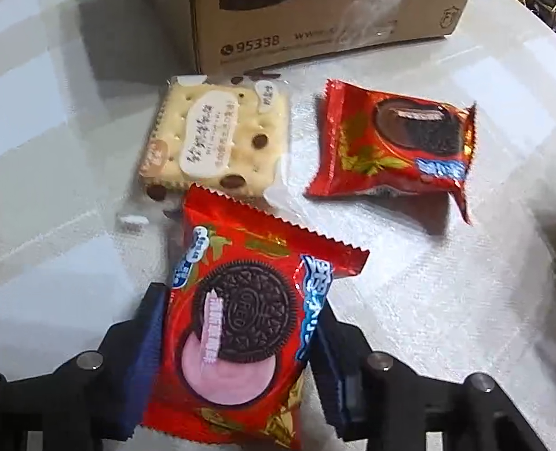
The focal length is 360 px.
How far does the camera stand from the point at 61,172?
160mm

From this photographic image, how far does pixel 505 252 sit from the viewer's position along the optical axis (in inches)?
6.68

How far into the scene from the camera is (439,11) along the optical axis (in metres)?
0.197

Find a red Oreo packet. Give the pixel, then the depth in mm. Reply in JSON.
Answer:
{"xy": [245, 329], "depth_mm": 107}

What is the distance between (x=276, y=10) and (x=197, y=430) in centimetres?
18.7

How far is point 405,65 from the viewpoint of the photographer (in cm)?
22.0

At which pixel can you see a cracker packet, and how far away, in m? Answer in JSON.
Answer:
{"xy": [214, 133], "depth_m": 0.160}

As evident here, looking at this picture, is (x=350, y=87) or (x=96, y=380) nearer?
(x=96, y=380)

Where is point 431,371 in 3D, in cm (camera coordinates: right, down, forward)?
(7.1, 6.6, 14.1)

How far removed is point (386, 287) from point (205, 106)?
12.2 cm

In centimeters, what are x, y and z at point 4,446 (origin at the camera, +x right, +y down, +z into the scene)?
(-5.9, 5.2, 5.0)

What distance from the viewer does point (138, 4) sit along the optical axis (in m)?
0.223

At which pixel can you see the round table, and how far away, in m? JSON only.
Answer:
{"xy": [13, 186], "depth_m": 0.153}

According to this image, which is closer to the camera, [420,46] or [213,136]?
[213,136]

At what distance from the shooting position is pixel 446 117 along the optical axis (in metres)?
0.165

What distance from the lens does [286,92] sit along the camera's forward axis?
188 millimetres

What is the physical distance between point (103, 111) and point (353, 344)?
0.175 m

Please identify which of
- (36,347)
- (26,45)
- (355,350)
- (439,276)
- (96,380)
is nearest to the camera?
(96,380)

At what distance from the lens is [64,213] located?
151 millimetres

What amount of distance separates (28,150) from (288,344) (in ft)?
0.570
